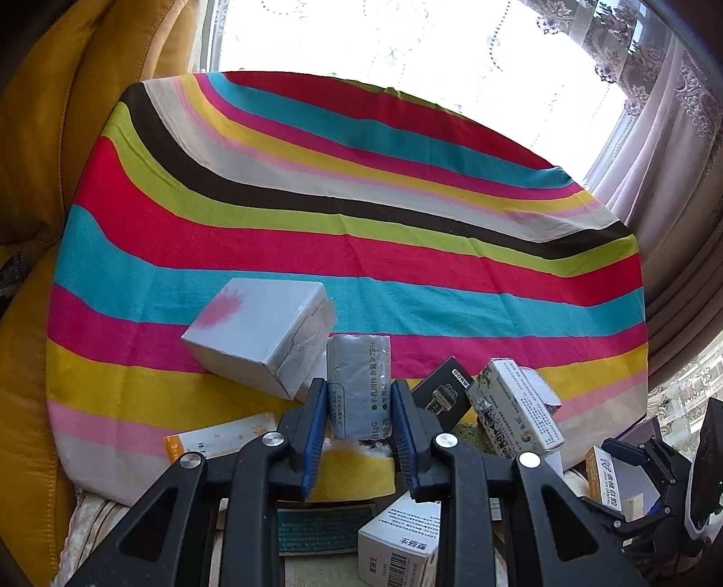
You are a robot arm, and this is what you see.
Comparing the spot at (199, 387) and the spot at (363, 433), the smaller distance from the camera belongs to the spot at (363, 433).
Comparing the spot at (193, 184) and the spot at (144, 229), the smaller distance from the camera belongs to the spot at (144, 229).
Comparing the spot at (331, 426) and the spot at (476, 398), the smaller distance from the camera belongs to the spot at (331, 426).
